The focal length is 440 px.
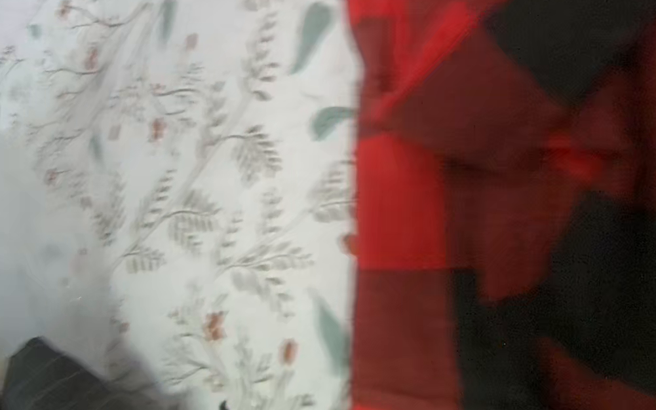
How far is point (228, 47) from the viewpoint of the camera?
22.7 cm

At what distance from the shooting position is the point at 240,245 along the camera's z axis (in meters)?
0.207

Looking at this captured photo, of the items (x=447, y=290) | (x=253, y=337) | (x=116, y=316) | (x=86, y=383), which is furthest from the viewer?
(x=116, y=316)

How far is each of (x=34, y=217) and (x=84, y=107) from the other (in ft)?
0.324

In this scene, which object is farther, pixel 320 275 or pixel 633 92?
pixel 320 275

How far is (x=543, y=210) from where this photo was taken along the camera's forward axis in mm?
106

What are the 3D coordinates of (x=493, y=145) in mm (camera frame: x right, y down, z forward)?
(43, -15, 111)

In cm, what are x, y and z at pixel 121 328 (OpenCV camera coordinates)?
(-11.9, 6.6, 26.4)

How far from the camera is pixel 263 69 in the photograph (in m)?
0.210

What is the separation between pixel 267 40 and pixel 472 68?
0.127 m

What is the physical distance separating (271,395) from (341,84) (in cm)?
12.4

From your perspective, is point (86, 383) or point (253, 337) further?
point (86, 383)

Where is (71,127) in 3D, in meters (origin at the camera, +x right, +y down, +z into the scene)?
(-0.186, -0.053, 0.333)

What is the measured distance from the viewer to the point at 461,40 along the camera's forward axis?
10.7cm

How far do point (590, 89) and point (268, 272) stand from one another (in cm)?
14.0

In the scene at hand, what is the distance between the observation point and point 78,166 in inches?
12.54

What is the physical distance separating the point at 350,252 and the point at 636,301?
0.316 feet

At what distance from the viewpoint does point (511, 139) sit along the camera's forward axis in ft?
0.355

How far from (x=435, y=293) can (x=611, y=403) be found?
0.047 m

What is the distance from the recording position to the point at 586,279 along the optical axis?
97mm

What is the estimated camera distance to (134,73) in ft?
0.934

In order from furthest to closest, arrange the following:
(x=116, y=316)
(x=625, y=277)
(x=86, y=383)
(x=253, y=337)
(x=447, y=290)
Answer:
(x=116, y=316) > (x=86, y=383) > (x=253, y=337) > (x=447, y=290) > (x=625, y=277)

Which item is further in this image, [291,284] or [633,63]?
[291,284]
